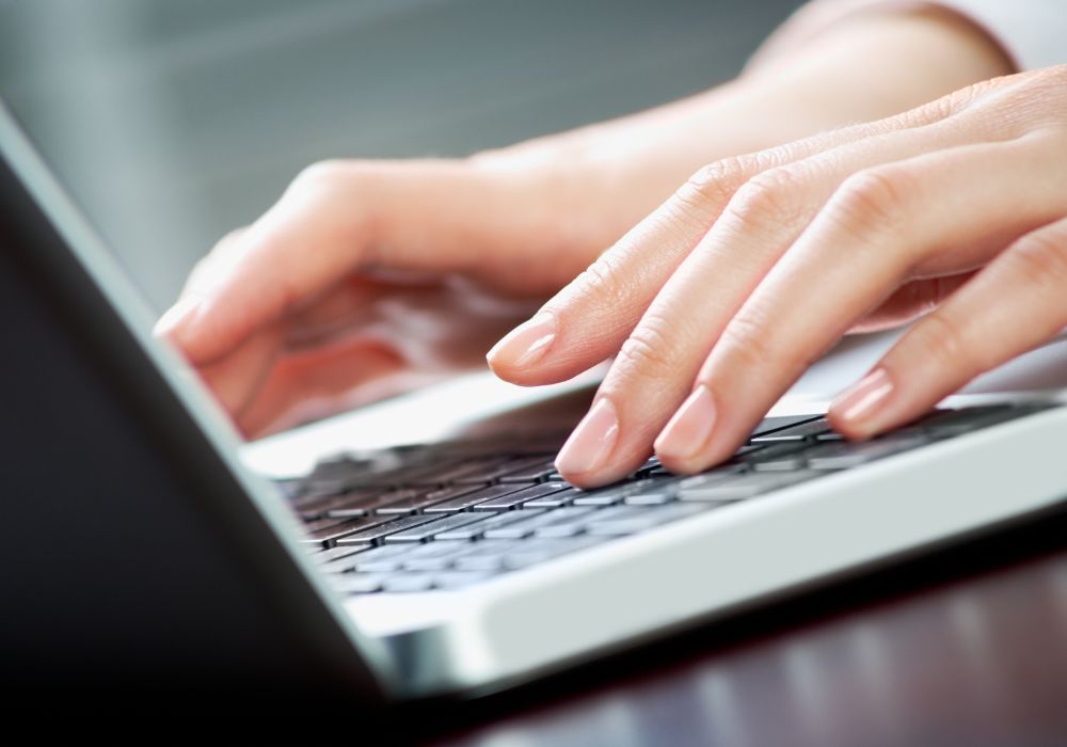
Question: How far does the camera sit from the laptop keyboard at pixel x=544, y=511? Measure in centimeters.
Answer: The camera is 33.7 cm from the laptop keyboard at pixel x=544, y=511.

